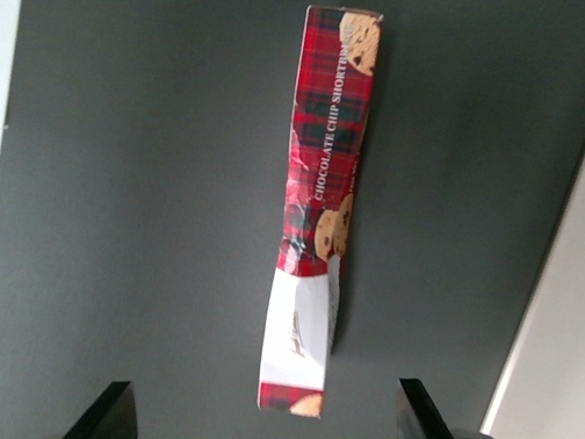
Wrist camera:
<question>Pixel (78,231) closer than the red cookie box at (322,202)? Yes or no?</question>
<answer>No</answer>
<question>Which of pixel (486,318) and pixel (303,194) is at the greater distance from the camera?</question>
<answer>Pixel (486,318)</answer>
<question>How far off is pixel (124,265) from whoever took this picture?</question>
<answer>14.2 inches</answer>
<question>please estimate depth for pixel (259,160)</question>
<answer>13.4 inches</answer>
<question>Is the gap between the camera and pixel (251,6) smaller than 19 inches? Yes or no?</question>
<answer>Yes</answer>
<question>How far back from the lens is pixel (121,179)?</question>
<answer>13.8 inches</answer>
